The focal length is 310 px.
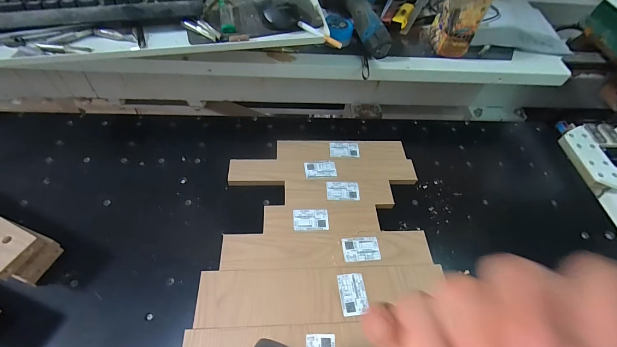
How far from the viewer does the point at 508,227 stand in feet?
1.89

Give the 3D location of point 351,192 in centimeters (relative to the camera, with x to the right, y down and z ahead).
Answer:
(8.1, 3.6, 57.4)

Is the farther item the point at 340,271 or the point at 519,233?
the point at 519,233

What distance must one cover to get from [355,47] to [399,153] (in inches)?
9.56

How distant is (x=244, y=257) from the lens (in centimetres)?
48.8

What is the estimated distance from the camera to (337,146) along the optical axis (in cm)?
63.8

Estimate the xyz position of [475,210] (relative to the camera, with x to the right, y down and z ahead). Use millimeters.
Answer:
(323, 71, 593)

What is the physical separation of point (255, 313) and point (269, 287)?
1.59 inches

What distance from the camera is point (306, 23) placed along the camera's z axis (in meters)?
0.50

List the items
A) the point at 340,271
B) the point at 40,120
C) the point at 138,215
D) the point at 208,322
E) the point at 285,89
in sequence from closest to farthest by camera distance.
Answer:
1. the point at 208,322
2. the point at 340,271
3. the point at 138,215
4. the point at 40,120
5. the point at 285,89

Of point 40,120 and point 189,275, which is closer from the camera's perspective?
point 189,275

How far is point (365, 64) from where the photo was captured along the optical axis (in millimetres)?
613

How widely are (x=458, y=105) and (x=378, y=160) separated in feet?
2.12

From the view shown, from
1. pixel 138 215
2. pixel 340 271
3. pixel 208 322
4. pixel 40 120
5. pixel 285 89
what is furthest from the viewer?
pixel 285 89

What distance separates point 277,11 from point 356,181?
1.069ft

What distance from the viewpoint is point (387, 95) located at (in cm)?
103.7

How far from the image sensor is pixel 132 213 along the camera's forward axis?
0.54 m

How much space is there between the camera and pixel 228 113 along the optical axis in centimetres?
111.6

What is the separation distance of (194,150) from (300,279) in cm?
34.1

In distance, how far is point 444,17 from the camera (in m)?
0.63

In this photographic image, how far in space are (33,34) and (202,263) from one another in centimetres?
42.2

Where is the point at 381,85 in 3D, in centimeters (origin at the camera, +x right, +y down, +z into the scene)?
(24.0, -28.6, 100.0)

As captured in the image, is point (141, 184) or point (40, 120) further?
point (40, 120)
